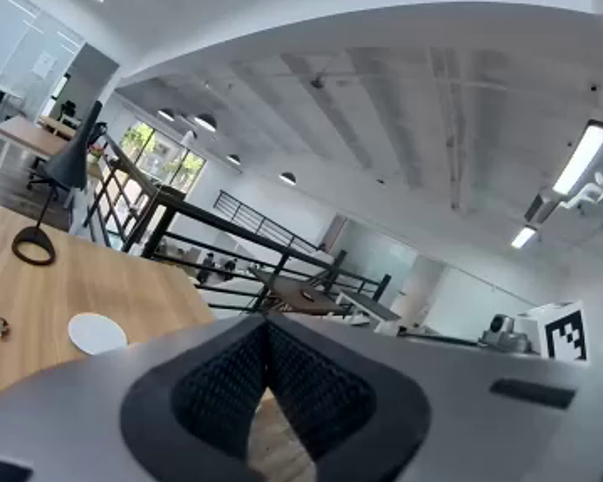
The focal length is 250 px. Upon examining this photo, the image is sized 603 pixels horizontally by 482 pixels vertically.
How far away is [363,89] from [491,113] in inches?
65.37

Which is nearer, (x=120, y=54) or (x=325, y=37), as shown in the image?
(x=325, y=37)

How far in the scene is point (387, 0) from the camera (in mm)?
712

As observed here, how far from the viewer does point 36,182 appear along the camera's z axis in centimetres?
197.4

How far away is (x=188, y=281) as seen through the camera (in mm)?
1163

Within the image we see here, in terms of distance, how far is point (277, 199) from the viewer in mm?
6455

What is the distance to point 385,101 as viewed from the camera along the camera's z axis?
10.316ft

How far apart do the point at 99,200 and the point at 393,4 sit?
2847 millimetres

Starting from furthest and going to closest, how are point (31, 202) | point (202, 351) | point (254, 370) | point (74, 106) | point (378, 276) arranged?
point (378, 276) > point (74, 106) > point (31, 202) > point (254, 370) > point (202, 351)

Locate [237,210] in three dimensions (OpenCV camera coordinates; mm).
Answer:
(-1561, -719, 6057)

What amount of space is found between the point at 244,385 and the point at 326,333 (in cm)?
3.8

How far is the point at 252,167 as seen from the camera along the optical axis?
20.882 feet

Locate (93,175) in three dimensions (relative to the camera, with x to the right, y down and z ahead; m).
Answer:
(-1.752, -0.485, 1.651)

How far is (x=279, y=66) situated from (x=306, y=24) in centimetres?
287.9

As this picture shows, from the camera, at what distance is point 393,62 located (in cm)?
238.9

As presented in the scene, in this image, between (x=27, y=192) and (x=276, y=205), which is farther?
(x=276, y=205)

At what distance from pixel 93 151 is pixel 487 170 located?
5.156m

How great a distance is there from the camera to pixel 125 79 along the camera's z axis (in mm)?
3497

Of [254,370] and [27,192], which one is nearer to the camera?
[254,370]

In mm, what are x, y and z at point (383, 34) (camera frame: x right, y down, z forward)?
(387, -846, 841)

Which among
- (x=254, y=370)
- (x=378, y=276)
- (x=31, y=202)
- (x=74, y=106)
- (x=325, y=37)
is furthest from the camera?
(x=378, y=276)

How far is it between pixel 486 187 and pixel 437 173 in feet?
2.883

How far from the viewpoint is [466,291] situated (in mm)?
5142
